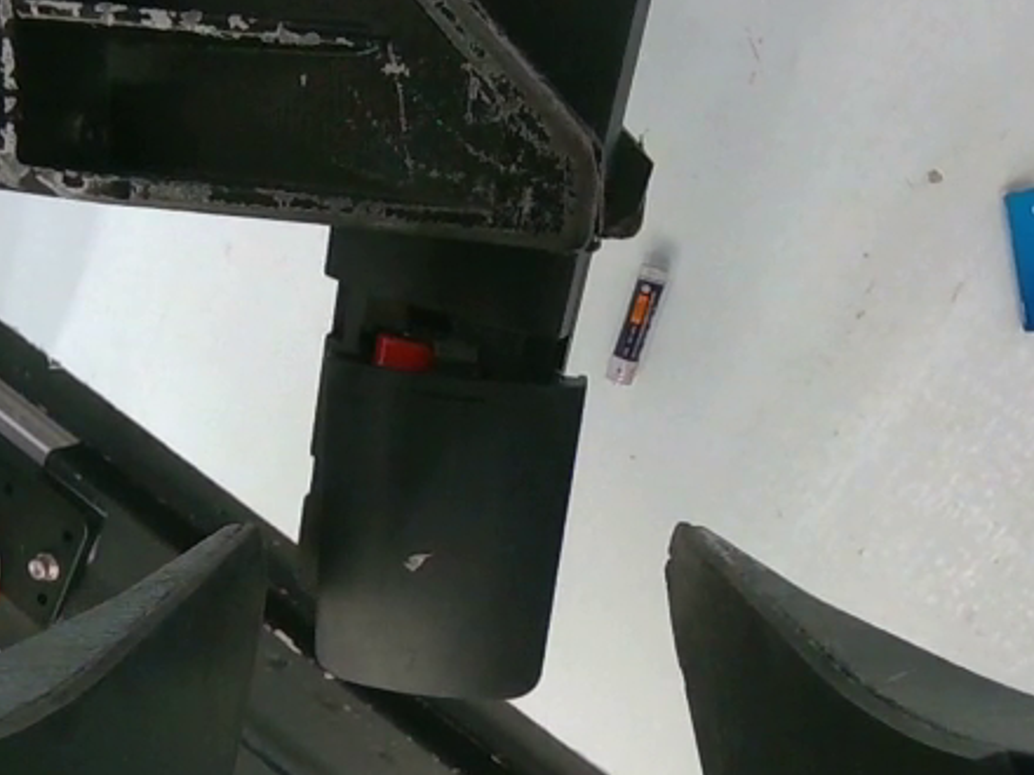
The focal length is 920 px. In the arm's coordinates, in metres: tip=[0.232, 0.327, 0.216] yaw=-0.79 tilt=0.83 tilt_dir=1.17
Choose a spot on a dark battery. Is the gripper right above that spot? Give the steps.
Dark battery: pixel (642, 322)
Going straight down, the gripper lands at: (463, 541)
Offset right in the picture ≈ -0.013 m, ignoring height (the point only appears right of the landing spot because of the viewpoint)
Offset up in the picture ≈ 0.032 m
Picture right, in the arm's axes = (cos(yaw), sin(yaw)) = (cos(-0.79), sin(-0.79)) = (0.704, -0.710)
Picture up, in the arm's axes = (-sin(yaw), cos(yaw)) = (0.710, 0.704)
Move = offset right × picture right + offset up × picture up = -0.013 × (0.704, -0.710) + 0.032 × (0.710, 0.704) = (0.014, 0.032) m
Target = tip + move = (0.232, 0.327) + (0.014, 0.032) = (0.246, 0.359) m
Length of the move = √(0.014² + 0.032²) = 0.035 m
Lined up (within 0.02 m)? 0.035 ≥ 0.02, so no
